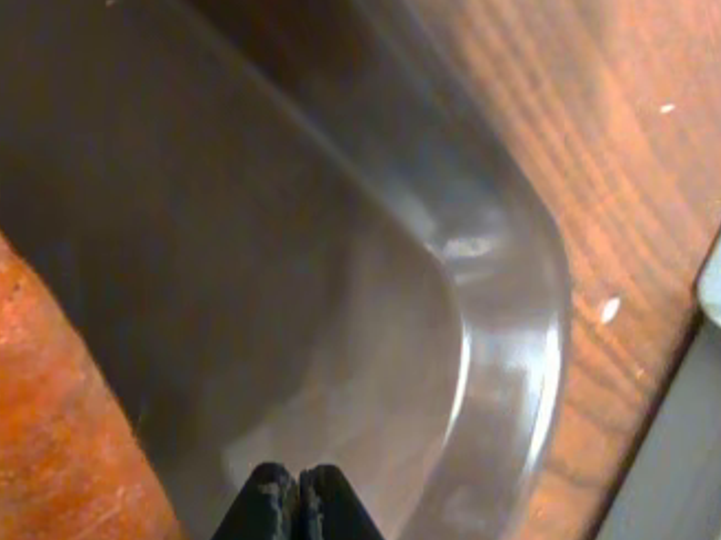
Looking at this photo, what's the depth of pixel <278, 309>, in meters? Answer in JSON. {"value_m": 0.105}
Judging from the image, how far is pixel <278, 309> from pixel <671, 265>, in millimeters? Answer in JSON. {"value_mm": 151}
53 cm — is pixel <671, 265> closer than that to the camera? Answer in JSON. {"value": true}
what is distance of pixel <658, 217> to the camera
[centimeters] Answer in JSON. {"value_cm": 20.0}
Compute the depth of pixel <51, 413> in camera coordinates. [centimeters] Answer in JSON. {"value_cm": 6.8}
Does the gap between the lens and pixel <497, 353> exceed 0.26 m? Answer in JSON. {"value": false}
